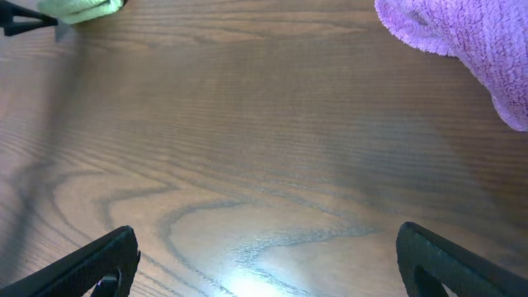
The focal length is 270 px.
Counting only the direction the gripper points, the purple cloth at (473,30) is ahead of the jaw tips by 9.8 centimeters.
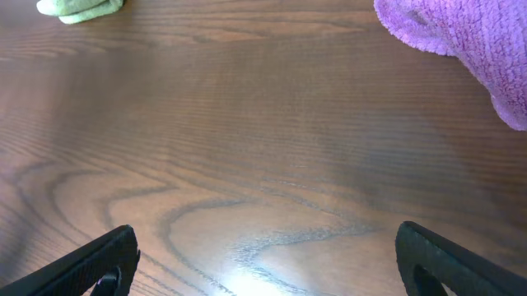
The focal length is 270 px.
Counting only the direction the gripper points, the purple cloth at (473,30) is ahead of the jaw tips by 9.8 centimeters.
